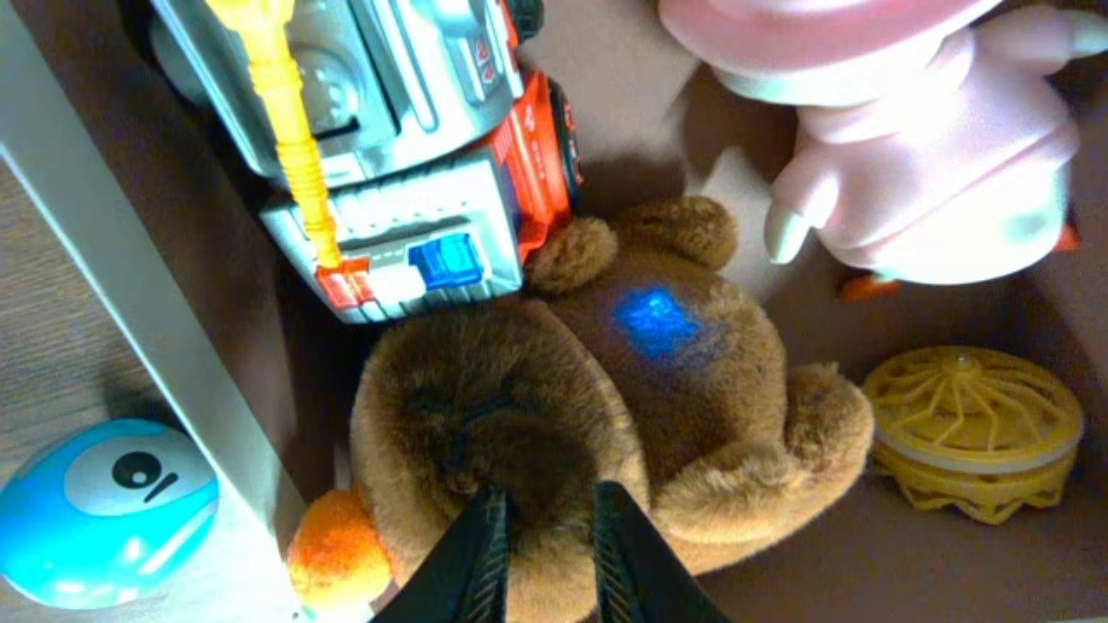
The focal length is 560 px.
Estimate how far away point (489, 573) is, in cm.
7.4
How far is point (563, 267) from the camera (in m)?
0.121
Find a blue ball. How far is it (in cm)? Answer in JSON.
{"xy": [109, 500], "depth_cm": 16.8}
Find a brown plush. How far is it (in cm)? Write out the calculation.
Pixel: (613, 379)
Edge pixels: (389, 551), (771, 324)
Size in pixels = sqrt((771 - 389)^2 + (551 - 324)^2) = 444 px
True size: about 8.7 cm
Depth = focal length * true size / size in pixels = 560 * 8.7 / 444 = 11.0 cm
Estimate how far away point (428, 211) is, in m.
0.094
